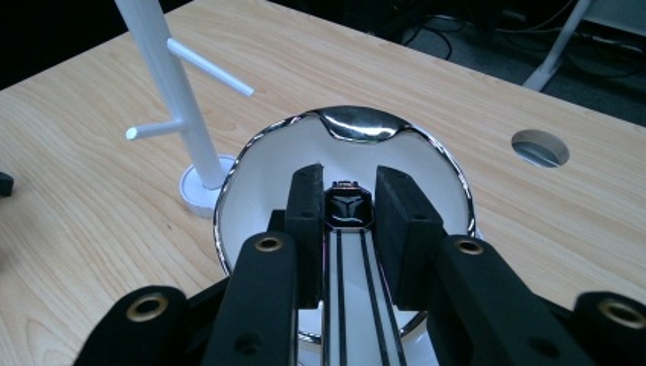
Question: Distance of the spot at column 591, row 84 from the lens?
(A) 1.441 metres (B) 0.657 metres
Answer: A

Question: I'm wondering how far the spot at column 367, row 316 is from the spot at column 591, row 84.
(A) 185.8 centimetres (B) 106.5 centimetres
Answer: A

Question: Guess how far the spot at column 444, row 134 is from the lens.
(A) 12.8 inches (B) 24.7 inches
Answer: A

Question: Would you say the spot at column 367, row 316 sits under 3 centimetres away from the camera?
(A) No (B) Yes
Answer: A

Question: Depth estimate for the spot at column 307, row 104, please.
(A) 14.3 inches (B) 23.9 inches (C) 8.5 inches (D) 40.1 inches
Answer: A

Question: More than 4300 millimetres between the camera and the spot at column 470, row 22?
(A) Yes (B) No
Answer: B

